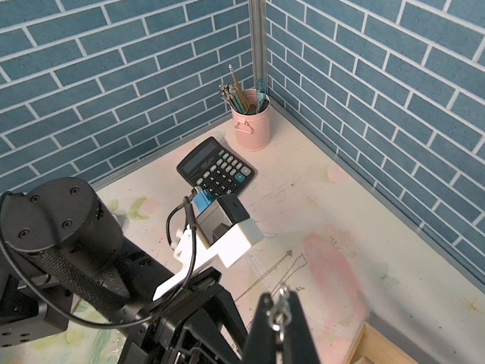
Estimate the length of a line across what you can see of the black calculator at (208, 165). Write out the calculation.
True span ≈ 14.8 cm
Edges: (190, 152), (240, 190)
Span in pixels = √((240 - 190)² + (190 - 152)²) = 63 px
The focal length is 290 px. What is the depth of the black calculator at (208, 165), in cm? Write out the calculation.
Depth = focal length · true span / span in pixels = 290 · 14.8 / 63 = 68.1 cm
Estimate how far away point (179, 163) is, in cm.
71.6
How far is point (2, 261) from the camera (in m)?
0.22
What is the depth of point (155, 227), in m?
0.60
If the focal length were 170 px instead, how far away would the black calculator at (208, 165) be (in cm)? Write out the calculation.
Depth = focal length · true span / span in pixels = 170 · 14.8 / 63 = 39.9 cm
